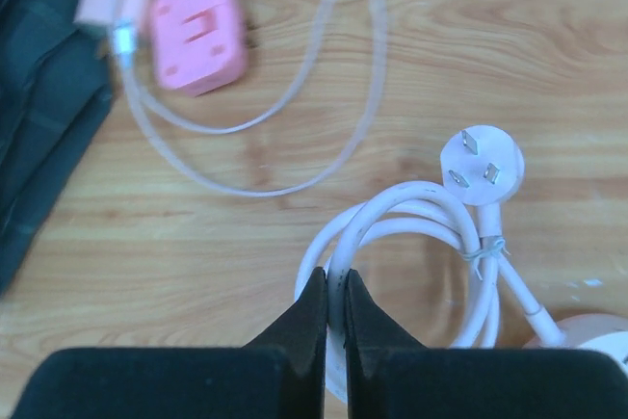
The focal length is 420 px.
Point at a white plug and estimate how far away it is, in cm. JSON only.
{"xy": [482, 157], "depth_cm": 19.1}
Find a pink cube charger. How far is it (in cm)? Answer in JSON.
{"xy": [198, 22], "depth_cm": 24.7}
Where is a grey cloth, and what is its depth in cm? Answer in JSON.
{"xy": [16, 75], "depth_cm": 23.5}
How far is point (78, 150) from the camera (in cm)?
26.9
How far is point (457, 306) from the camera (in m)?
0.24
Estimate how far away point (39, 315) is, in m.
0.27
